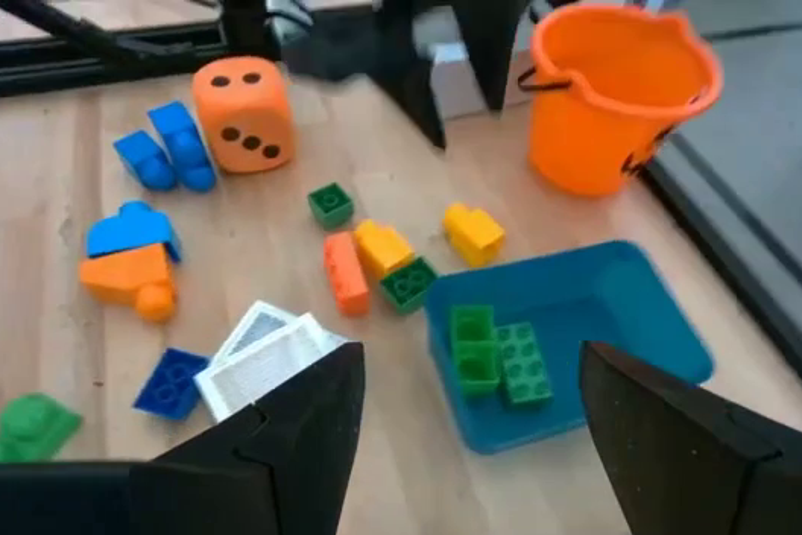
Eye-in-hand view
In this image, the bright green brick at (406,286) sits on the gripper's left.
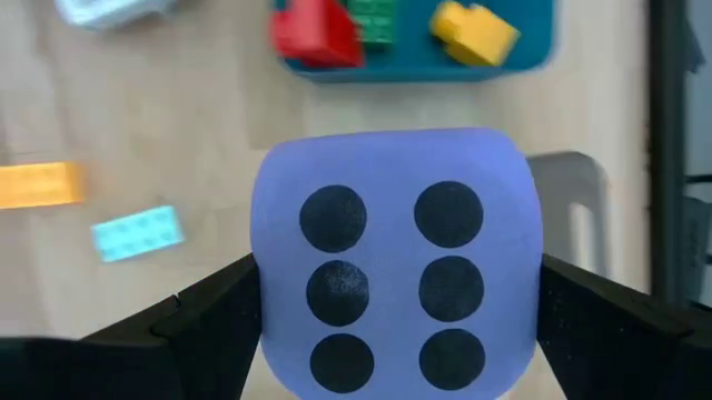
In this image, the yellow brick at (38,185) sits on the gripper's left.
